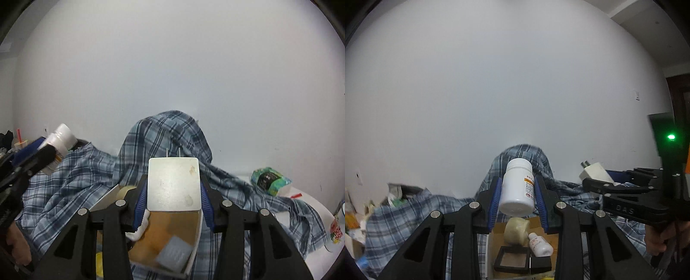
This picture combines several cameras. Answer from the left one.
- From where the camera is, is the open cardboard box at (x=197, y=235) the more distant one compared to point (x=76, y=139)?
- No.
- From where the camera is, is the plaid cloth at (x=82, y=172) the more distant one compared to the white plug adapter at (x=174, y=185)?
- Yes.
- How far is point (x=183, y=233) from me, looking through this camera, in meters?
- About 0.236 meters.
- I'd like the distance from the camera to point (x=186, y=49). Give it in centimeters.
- About 37.4 centimeters.
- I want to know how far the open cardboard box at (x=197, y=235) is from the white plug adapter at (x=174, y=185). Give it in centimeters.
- About 17.5 centimeters.
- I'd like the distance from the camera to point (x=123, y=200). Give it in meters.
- About 0.077 meters.
